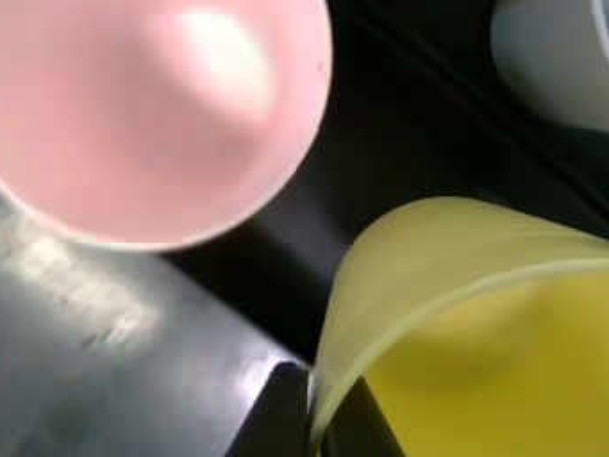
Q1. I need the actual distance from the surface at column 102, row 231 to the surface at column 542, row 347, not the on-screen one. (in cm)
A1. 11.1 cm

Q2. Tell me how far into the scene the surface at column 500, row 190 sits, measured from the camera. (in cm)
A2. 20.9 cm

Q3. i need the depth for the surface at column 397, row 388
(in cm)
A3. 15.1 cm

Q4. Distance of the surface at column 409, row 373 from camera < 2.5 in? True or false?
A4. false

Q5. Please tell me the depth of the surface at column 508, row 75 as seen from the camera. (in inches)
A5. 7.5 in

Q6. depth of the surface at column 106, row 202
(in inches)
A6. 5.0 in

